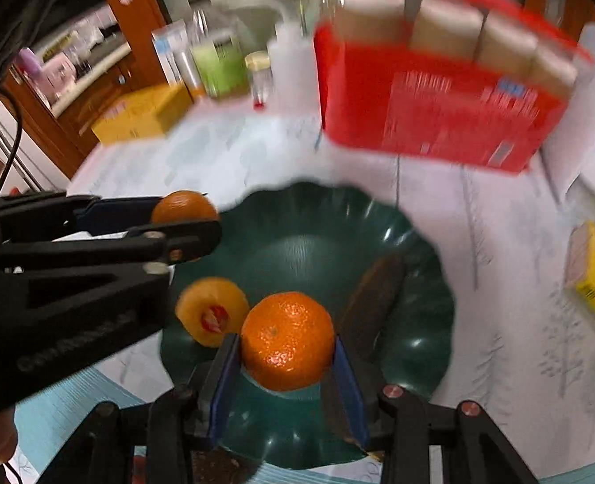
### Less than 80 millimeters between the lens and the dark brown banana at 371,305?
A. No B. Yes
A.

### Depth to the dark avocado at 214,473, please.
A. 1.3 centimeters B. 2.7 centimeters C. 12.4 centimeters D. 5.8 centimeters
C.

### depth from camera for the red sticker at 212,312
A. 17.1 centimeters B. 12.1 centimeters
A.

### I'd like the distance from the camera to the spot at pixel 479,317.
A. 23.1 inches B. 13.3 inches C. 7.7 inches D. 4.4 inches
C.

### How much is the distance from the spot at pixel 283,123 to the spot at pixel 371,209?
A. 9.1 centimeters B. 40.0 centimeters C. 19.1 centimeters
C.

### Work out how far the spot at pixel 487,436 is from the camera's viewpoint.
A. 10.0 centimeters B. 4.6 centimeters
B.

